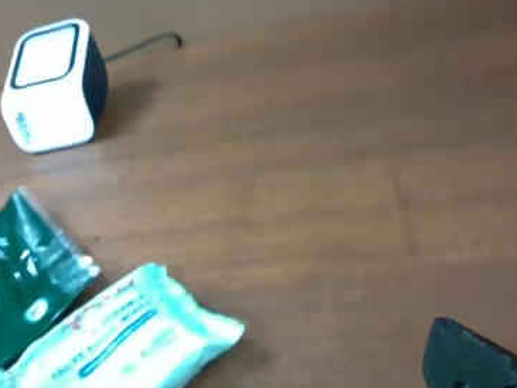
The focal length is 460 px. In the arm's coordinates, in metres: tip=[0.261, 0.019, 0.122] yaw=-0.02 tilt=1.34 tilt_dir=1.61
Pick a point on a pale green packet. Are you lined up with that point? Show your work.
Pale green packet: at (112, 363)
Spot straight below the gripper: below the image
Offset right in the image ≈ -0.076 m
Offset up in the image ≈ 0.063 m
Image right, in the arm's axes = (cos(yaw), sin(yaw)) = (cos(-0.02), sin(-0.02)) = (1.000, -0.020)
Image up, in the arm's axes = (-sin(yaw), cos(yaw)) = (0.020, 1.000)
Move = offset right × image right + offset up × image up = -0.076 × (1.000, -0.020) + 0.063 × (0.020, 1.000) = (-0.075, 0.065) m
Target = tip + move = (0.261, 0.019) + (-0.075, 0.065) = (0.186, 0.084) m
Distance to move = √((-0.075)² + 0.065²) = 0.099 m
Lined up (within 0.02 m)? 0.099 ≥ 0.02, so no
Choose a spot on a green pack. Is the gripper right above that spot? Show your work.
Green pack: at (14, 271)
Spot straight below the gripper: below the image
Offset right in the image ≈ -0.172 m
Offset up in the image ≈ 0.154 m
Image right, in the arm's axes = (cos(yaw), sin(yaw)) = (cos(-0.02), sin(-0.02)) = (1.000, -0.020)
Image up, in the arm's axes = (-sin(yaw), cos(yaw)) = (0.020, 1.000)
Move = offset right × image right + offset up × image up = -0.172 × (1.000, -0.020) + 0.154 × (0.020, 1.000) = (-0.169, 0.157) m
Target = tip + move = (0.261, 0.019) + (-0.169, 0.157) = (0.092, 0.176) m
Distance to move = √((-0.169)² + 0.157²) = 0.231 m
Lined up (within 0.02 m)? 0.231 ≥ 0.02, so no
